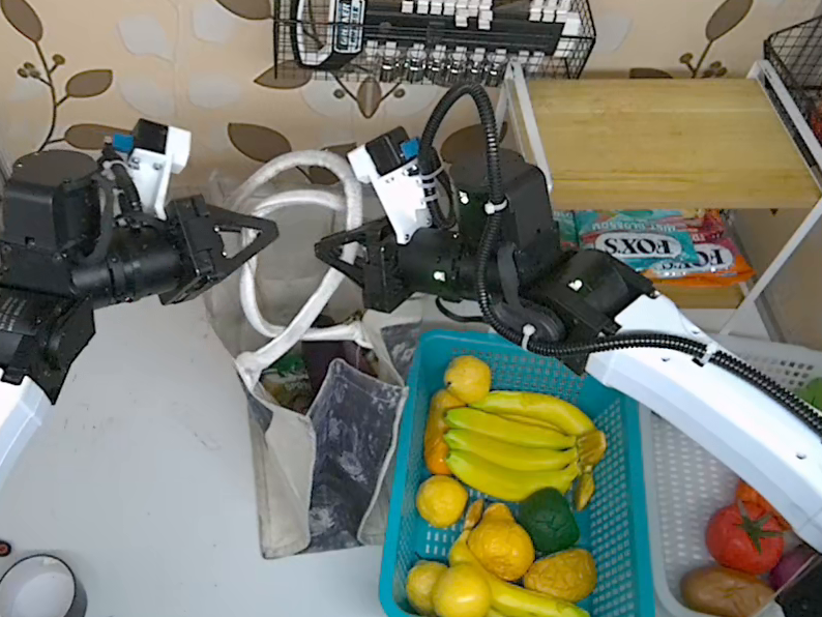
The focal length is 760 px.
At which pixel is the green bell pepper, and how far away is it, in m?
(548, 513), 0.833 m
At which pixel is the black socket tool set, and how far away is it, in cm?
(441, 35), 84.9 cm
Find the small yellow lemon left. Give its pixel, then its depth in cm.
(441, 501), 85.6 cm
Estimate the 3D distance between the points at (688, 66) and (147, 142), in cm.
83.5
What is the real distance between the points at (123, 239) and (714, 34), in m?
0.886
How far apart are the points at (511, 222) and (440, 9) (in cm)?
38.3
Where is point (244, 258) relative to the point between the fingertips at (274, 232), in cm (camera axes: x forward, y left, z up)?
-3.3, 2.3, -2.3
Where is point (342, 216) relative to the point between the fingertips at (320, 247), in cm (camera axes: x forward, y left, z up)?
-4.0, -2.0, 2.7
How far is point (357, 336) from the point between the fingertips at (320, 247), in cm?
9.6
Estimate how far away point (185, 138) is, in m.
0.635
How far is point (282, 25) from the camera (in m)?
0.830
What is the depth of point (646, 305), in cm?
53.4
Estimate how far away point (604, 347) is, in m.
0.521
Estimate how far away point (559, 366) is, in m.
0.568
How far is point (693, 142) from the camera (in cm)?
81.5
